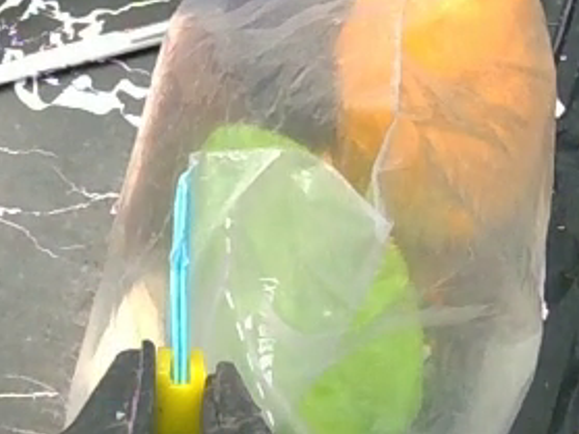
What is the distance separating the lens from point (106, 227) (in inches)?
15.34

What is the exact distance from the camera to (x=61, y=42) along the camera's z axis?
1.361 ft

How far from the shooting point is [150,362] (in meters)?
0.141

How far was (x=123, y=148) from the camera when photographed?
40.0 cm

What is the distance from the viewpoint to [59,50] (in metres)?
0.411

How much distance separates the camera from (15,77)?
406 millimetres

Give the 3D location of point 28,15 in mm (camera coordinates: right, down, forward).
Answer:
(-124, -95, 418)

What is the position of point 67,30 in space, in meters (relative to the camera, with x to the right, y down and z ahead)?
(-0.105, -0.088, 0.417)

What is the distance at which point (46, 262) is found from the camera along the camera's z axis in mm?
383

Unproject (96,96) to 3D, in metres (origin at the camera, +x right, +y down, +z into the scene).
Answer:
(-0.089, -0.055, 0.408)

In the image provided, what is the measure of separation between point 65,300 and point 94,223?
0.120ft

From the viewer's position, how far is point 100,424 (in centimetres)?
11.1

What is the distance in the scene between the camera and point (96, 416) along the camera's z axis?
0.115 meters
